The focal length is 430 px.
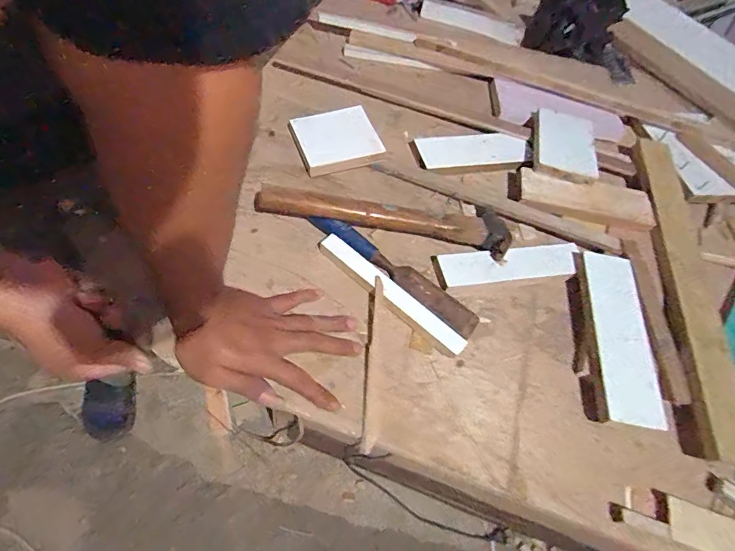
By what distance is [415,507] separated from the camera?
1.06m

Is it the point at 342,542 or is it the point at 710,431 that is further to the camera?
the point at 342,542

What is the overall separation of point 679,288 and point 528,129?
0.995 feet

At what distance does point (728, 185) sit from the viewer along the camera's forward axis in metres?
0.65

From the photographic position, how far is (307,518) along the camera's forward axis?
1025mm

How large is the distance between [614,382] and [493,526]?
77.1 centimetres

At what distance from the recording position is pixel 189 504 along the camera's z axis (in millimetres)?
1036

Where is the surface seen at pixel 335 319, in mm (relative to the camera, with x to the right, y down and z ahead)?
(-35, 49, 476)

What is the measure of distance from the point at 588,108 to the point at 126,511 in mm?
1268

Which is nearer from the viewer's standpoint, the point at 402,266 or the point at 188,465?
the point at 402,266

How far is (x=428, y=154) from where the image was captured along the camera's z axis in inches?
25.49

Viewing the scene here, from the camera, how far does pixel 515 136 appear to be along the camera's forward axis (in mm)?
661

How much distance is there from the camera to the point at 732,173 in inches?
26.65

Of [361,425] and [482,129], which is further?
[482,129]

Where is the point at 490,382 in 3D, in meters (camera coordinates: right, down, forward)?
(0.135, 0.117, 0.475)

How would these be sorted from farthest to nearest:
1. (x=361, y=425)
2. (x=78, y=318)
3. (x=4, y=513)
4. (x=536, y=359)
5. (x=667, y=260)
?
(x=4, y=513) > (x=667, y=260) > (x=536, y=359) > (x=361, y=425) > (x=78, y=318)

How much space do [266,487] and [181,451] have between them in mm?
235

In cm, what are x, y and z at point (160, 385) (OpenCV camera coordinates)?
(-55.2, 29.3, 115.8)

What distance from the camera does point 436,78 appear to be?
0.74m

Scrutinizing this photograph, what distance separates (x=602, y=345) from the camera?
48.3 cm

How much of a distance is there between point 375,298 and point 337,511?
765 mm

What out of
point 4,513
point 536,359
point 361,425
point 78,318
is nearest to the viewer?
point 78,318

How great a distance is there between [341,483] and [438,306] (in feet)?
2.43
